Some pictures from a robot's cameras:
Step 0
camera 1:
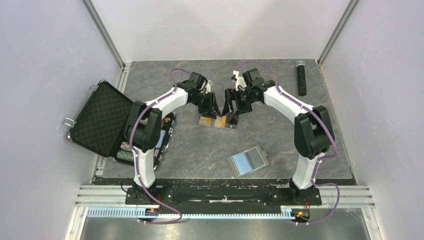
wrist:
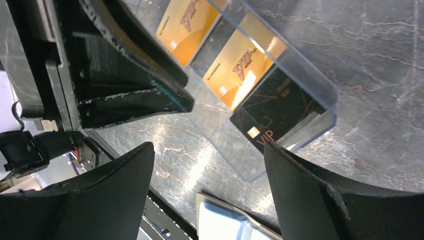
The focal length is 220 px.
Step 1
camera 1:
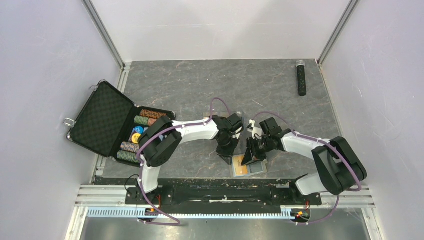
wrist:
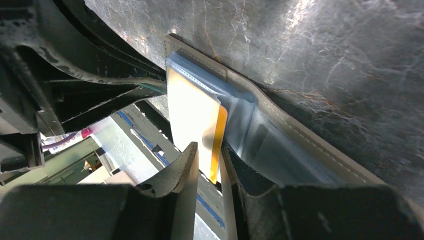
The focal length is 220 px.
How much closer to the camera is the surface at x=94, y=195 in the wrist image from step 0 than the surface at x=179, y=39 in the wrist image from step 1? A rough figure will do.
0.07 metres

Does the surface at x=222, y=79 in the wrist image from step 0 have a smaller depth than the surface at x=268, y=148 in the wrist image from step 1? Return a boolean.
False

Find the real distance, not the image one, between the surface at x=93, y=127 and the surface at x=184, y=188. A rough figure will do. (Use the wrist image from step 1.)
0.67 metres

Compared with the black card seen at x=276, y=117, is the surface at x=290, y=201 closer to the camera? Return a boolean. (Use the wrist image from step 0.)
True

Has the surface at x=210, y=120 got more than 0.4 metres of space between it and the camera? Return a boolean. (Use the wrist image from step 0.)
False

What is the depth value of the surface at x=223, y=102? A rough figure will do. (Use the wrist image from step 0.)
0.25 metres

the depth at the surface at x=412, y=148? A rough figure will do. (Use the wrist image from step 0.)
0.17 metres

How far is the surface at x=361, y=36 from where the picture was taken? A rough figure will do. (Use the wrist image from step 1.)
0.07 metres

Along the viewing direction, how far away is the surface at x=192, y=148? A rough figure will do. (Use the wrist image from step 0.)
0.30 metres

